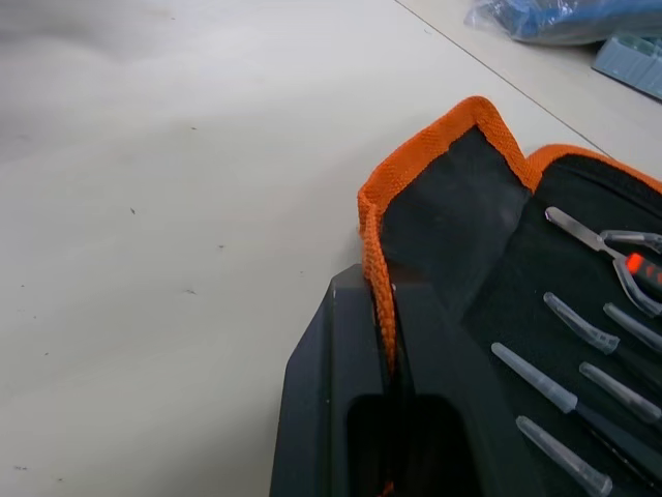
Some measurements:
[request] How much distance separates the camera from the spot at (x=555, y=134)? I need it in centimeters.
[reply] 21.9
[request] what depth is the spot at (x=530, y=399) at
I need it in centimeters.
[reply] 11.6
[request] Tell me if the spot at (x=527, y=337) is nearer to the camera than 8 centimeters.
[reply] No
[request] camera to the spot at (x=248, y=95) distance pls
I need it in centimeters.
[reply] 17.8
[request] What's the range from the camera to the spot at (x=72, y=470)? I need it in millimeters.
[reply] 87
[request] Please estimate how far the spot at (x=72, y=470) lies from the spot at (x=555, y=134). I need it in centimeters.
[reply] 24.5
